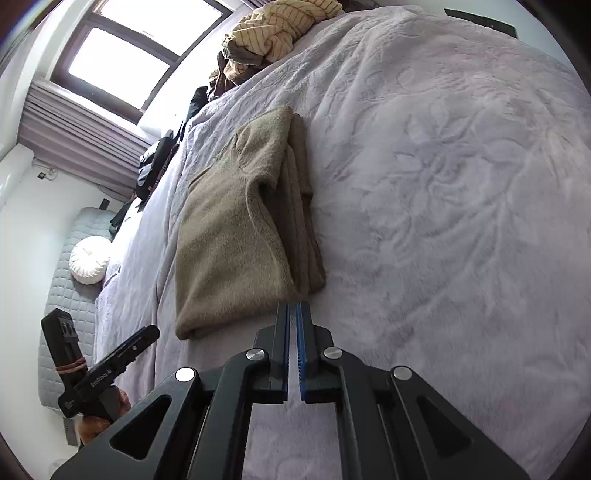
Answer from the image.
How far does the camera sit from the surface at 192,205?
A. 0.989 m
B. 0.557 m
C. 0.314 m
C. 0.314 m
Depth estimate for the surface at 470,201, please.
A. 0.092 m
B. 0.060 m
A. 0.092 m
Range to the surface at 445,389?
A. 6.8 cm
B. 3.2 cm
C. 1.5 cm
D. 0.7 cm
A. 6.8 cm
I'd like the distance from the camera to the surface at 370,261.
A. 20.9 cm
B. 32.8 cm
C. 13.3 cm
C. 13.3 cm
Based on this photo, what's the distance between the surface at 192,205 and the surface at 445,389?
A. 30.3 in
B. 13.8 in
B. 13.8 in
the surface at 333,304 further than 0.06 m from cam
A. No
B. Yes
B. Yes
